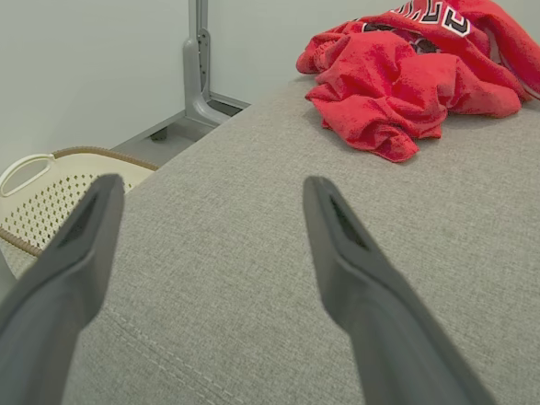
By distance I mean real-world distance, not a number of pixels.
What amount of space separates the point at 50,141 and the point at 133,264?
0.55 m

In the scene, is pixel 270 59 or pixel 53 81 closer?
pixel 53 81

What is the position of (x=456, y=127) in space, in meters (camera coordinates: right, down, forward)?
(0.149, -0.062, 0.384)

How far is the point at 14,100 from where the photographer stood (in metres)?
0.63

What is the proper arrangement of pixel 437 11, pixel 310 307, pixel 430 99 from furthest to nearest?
pixel 437 11
pixel 430 99
pixel 310 307

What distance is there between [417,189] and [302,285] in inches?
4.50

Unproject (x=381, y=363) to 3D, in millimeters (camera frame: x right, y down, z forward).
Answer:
(16, 23, 70)

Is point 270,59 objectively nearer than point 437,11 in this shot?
No

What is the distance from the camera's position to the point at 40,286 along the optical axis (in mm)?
71

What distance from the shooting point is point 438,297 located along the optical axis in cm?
25.3

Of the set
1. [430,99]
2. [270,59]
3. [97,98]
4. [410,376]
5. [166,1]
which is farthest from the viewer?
[270,59]

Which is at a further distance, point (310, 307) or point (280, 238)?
point (280, 238)

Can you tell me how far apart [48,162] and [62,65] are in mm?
164

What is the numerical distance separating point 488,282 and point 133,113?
2.509 feet

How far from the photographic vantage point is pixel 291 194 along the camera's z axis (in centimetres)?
31.2

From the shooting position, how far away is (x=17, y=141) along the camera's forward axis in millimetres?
658

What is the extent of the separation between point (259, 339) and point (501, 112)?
29.1 cm

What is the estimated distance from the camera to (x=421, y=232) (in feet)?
0.94

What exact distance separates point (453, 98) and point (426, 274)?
0.570 feet

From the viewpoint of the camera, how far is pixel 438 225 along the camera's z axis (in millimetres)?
291

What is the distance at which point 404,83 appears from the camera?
0.36 meters

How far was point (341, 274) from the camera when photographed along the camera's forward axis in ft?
0.27

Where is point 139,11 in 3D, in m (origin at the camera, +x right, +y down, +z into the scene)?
(-0.243, -0.361, 0.794)
